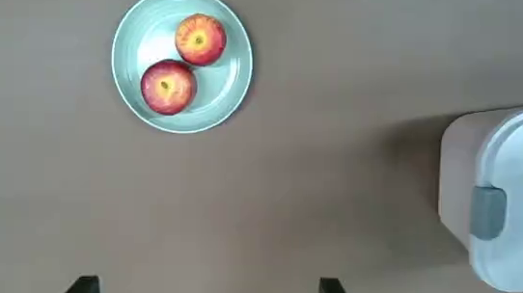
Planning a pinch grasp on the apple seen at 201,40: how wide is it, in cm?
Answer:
6.6 centimeters
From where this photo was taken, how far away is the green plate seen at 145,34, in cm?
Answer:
53.6 centimeters
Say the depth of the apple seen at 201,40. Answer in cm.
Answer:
48.1 centimeters
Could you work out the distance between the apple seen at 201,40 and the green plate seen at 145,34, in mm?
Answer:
105 millimeters
